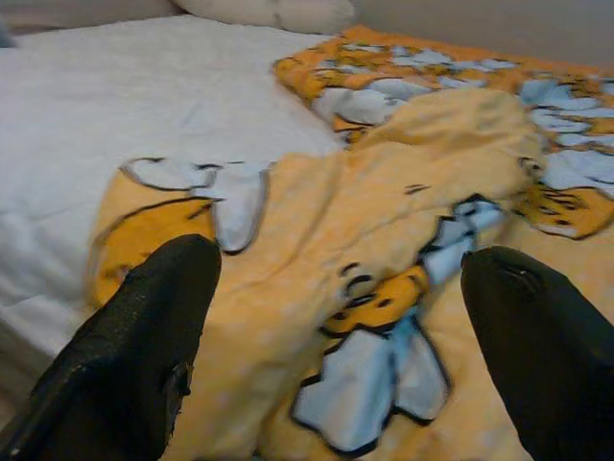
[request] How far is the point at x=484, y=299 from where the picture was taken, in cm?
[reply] 9.2 cm
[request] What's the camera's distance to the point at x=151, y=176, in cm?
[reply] 47.6 cm
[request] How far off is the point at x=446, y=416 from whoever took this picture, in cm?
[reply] 26.9 cm
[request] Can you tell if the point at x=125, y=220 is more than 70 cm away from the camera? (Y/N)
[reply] N
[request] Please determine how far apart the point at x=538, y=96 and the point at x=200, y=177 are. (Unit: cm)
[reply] 74.3 cm
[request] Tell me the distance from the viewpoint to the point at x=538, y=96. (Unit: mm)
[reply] 829 mm
